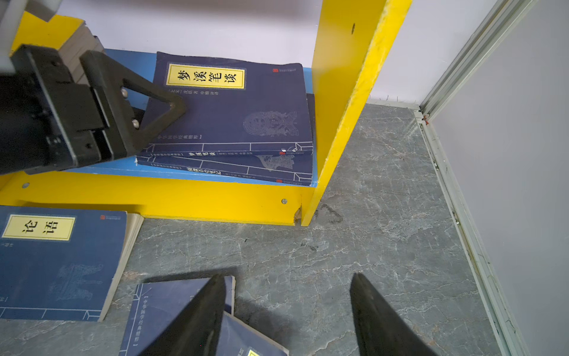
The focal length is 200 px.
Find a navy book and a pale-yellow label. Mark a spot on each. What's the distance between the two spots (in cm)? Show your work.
Navy book: at (66, 250), depth ≈ 28.0 cm
Pale-yellow label: at (184, 76), depth ≈ 24.4 cm
Gap in the image plane ≈ 28.1 cm
Depth gap = 28.0 − 24.4 = 3.6 cm
Straight-line distance = √(gap in the image plane² + depth gap²) = √(28.1² + 3.6²) = 28.3 cm
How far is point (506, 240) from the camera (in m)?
0.328
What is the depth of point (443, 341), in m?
0.275
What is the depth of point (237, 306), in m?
0.278
